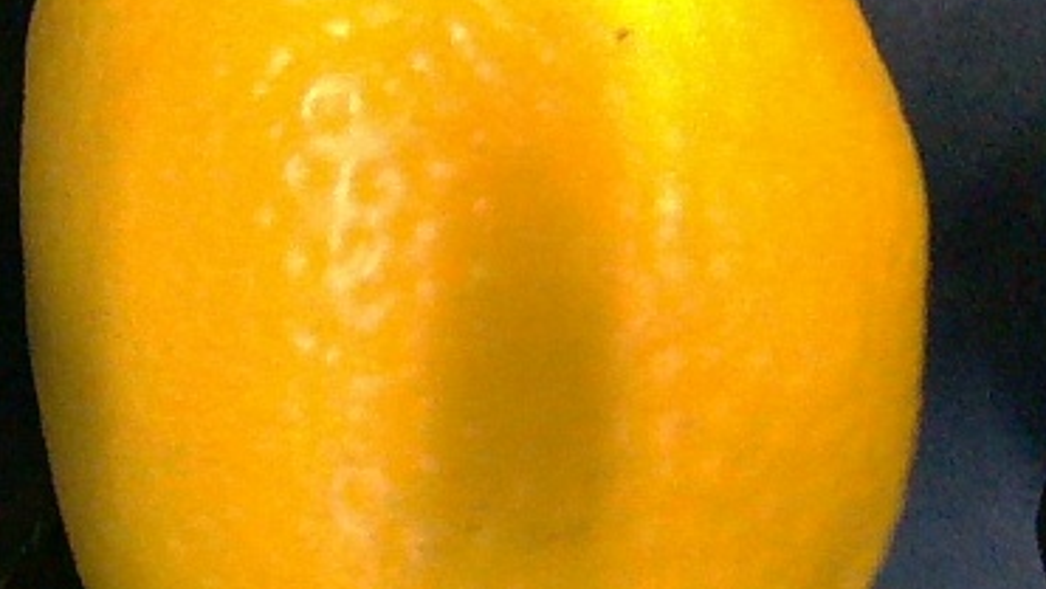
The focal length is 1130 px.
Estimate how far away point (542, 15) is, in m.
0.06
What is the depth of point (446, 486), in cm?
6.1
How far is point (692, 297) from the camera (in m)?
0.06
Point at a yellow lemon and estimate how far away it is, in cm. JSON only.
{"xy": [475, 218], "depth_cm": 6.0}
